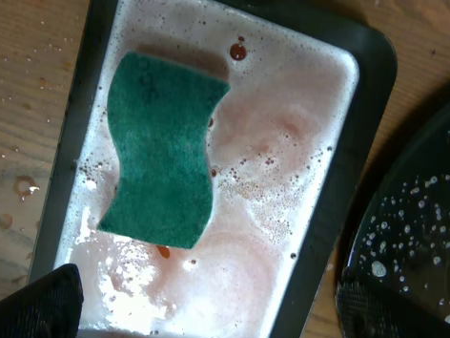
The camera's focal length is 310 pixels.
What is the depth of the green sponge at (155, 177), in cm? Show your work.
True size ≈ 12.3 cm
Edge pixels: (147, 241), (172, 63)
Apparent size = √((172 - 147)² + (241 - 63)²) = 180 px
Distance from the camera = focal length · true size / apparent size = 310 · 12.3 / 180 = 21.2 cm
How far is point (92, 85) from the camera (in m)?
0.204
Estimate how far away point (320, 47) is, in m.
0.219
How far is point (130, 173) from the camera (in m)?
0.210
